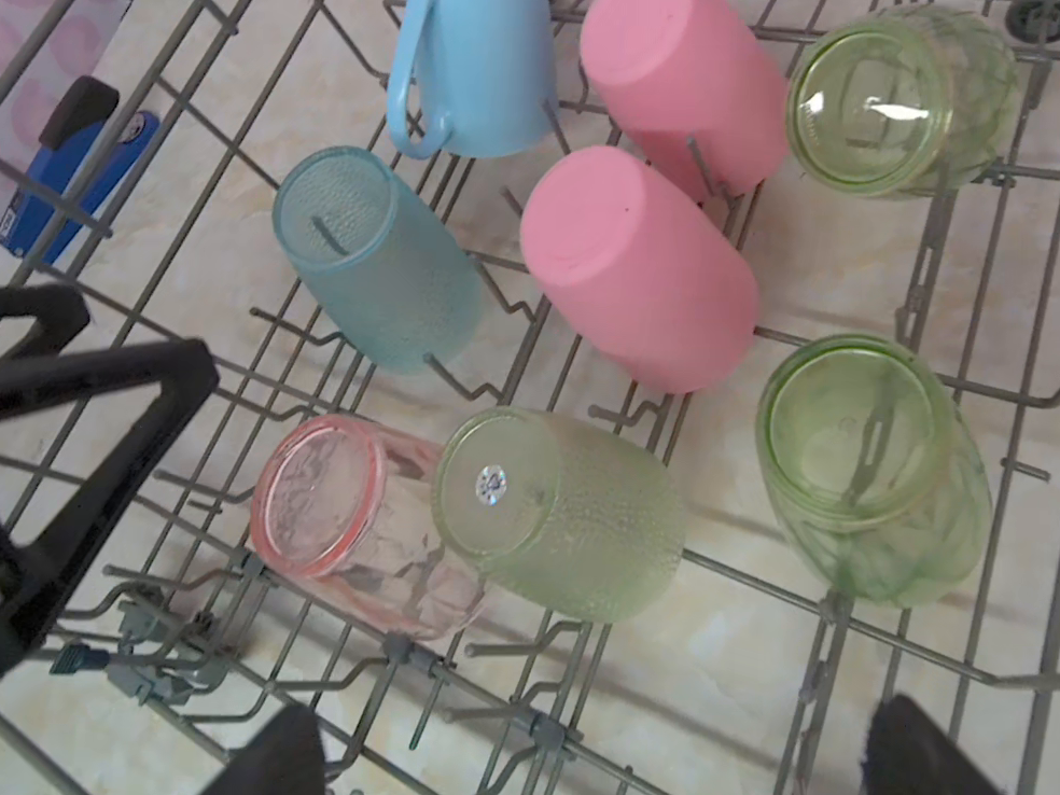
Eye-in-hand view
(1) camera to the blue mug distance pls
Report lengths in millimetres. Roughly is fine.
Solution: approximately 368 millimeters
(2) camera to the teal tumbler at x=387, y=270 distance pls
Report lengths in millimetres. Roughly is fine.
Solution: approximately 327 millimeters
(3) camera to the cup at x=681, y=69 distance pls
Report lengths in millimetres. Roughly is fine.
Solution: approximately 309 millimeters
